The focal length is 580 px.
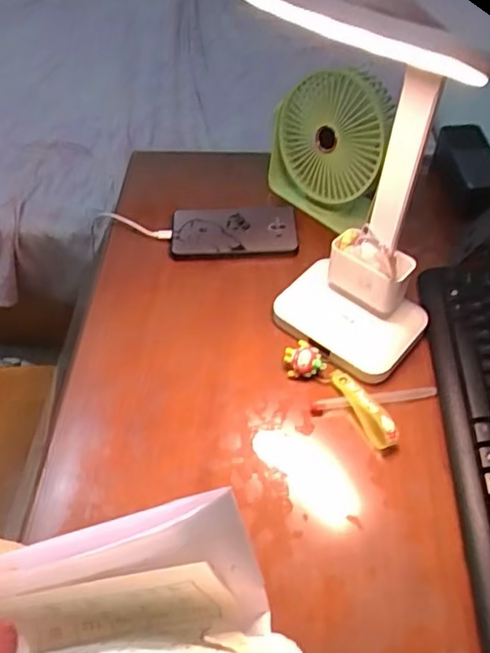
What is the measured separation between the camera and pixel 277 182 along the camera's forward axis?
72.1cm

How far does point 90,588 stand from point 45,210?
3.418ft

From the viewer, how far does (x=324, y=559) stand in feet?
1.535

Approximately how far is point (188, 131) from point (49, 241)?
17.29 inches

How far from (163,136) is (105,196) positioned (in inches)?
12.39

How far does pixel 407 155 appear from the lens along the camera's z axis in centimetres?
50.6

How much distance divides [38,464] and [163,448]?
11.9 cm

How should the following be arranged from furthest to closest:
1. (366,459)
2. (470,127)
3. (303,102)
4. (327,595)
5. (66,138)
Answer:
(66,138) > (470,127) > (303,102) > (366,459) > (327,595)

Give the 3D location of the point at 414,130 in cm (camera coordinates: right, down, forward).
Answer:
(14.3, -16.6, 48.5)

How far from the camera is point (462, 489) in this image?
1.587ft

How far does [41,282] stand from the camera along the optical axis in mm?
1297

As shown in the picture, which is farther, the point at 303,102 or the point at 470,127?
the point at 470,127

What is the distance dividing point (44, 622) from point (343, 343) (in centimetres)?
37.2

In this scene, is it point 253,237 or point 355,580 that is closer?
point 355,580

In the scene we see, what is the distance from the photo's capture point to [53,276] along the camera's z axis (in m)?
1.274

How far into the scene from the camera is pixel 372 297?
0.564m

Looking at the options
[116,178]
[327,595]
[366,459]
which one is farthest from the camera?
[116,178]

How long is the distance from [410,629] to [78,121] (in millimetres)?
1288

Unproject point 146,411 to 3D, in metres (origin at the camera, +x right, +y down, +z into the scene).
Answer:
(-0.094, 0.081, 0.555)

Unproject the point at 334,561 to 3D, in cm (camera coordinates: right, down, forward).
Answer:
(7.3, 19.0, 46.8)

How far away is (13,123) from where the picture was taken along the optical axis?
1353mm

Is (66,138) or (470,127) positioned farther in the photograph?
(66,138)

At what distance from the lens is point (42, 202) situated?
1187mm
